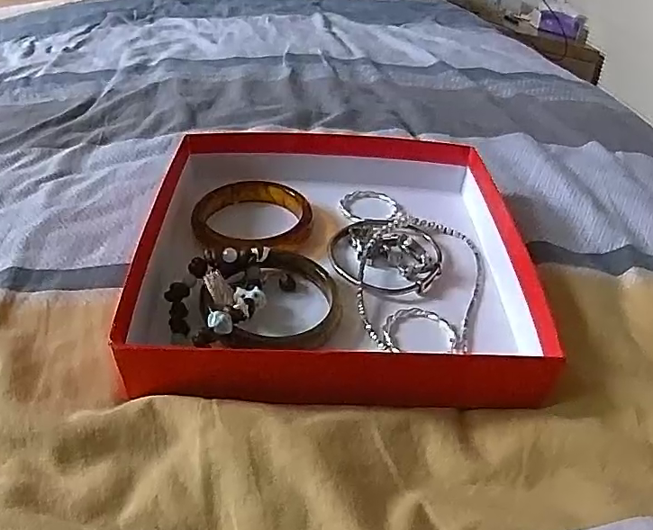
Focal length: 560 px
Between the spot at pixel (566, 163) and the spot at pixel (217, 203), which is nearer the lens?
spot at pixel (217, 203)

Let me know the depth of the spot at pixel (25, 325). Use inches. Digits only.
11

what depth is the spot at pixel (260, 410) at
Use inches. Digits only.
9

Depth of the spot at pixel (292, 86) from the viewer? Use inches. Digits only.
23

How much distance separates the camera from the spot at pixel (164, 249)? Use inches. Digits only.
12

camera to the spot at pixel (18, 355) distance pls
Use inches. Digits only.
10

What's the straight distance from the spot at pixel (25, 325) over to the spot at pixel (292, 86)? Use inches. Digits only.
16

